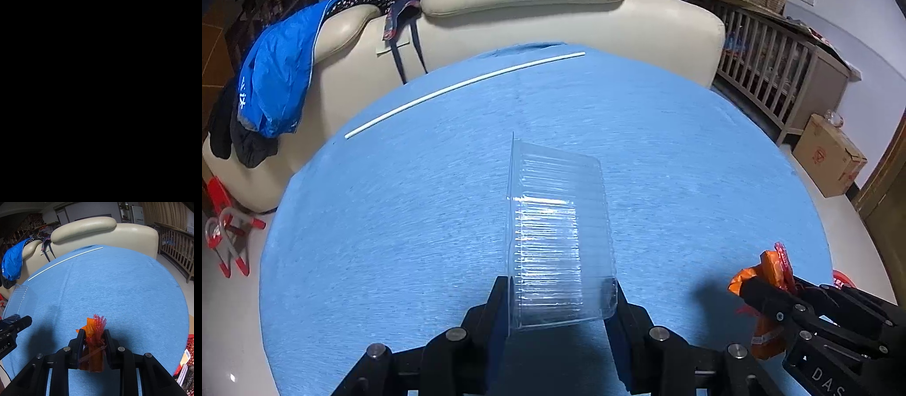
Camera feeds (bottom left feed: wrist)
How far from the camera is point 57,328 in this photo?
0.700ft

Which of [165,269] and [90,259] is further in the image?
[90,259]

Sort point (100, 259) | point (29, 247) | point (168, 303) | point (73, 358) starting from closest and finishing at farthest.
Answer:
point (73, 358) < point (168, 303) < point (100, 259) < point (29, 247)

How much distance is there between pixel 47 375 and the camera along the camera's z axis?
0.149 ft

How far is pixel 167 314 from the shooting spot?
0.183 meters

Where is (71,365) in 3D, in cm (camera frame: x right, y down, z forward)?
(-2.0, 5.2, 5.6)

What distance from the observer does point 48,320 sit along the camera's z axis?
0.236 m

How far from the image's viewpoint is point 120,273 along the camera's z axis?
0.327m

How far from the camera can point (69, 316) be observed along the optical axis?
234 millimetres

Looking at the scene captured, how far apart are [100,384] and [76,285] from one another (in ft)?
0.991

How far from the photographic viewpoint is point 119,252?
1.599 ft

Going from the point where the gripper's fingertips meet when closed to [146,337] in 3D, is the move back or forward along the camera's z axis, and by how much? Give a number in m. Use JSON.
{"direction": "forward", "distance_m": 0.035}

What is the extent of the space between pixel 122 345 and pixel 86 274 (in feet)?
0.967

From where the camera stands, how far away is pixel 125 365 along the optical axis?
5.1 cm

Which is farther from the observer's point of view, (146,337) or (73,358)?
(146,337)

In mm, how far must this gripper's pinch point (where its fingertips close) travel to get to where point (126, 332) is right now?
89

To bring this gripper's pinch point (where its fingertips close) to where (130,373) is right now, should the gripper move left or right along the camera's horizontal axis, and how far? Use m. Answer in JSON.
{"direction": "right", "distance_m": 0.028}

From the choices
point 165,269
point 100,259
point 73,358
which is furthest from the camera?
point 100,259

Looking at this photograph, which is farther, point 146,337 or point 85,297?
point 85,297

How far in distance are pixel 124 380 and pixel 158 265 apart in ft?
1.514

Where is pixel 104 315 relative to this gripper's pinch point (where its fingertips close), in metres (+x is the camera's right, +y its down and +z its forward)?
(0.023, -0.008, 0.092)

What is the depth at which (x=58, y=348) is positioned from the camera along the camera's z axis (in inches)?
6.87

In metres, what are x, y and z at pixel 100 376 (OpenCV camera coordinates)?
(0.008, 0.143, 0.125)

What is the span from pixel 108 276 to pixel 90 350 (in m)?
0.282

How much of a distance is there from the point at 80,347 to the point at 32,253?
979 mm

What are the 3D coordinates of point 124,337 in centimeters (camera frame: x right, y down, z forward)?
(5.9, 7.8, 17.3)

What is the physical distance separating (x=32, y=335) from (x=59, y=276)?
298 mm
